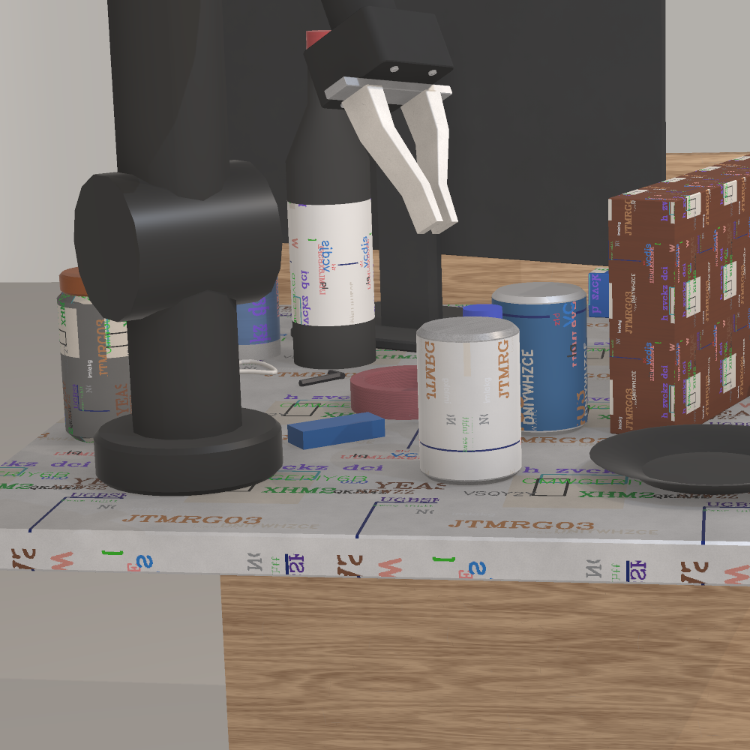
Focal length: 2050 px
From where the camera stands, is the bottle at pixel 330,239 or the can at pixel 550,354 closer? Answer in a sentence.
Answer: It looks like the can is nearer.
Depth reading at the hex key at pixel 322,379? Tell me briefly.
Answer: Looks like 1.80m.
Guess how far pixel 285,245 is from the lens. Tell me briefly.
Answer: 2.20m.
Check: pixel 145,526 nearer than 2m to camera? Return a boolean.
Answer: True
Pixel 545,500 is how far from the camera? Tell me briefly.
Answer: Approximately 1.42m.
What depth does the camera see pixel 219,436 at? Answer in a sentence.
Answer: That's 1.48m.
what depth is pixel 130,122 at
Answer in a sentence.
Answer: I'd estimate 1.44m.
Let me know the depth of pixel 508,287. Tell me briefly.
Answer: Roughly 1.61m from the viewpoint.
